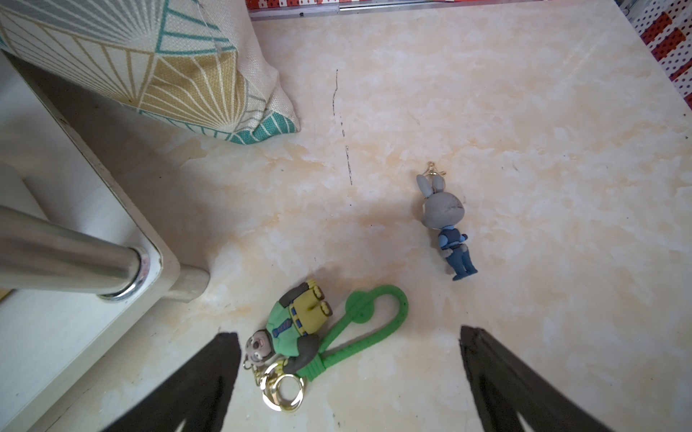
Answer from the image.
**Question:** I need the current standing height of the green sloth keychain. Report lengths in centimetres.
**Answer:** 2.1 centimeters

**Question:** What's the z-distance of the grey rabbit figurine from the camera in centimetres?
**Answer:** 19.0 centimeters

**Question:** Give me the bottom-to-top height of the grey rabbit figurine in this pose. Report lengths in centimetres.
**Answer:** 2.9 centimeters

